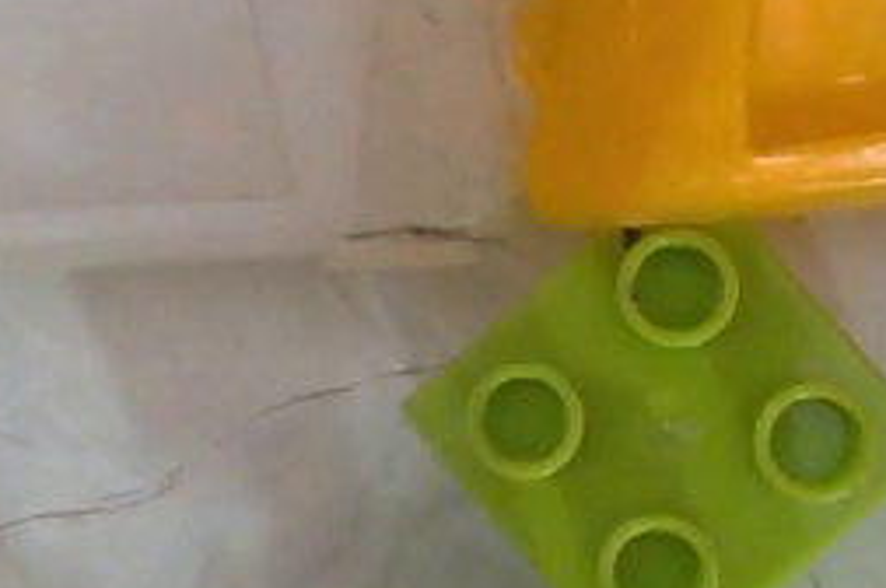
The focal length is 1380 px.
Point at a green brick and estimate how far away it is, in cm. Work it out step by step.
Position in the image: (670, 428)
Endpoints: (548, 280), (793, 572)
Span in pixels = √((793 − 548)² + (572 − 280)²) = 381 px
Physical span ≈ 3.1 cm
Distance from the camera = focal length × physical span ÷ span in pixels = 1380 × 3.1 ÷ 381 = 11.2 cm
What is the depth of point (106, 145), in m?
0.100
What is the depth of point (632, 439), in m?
0.112
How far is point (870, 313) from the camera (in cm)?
12.8
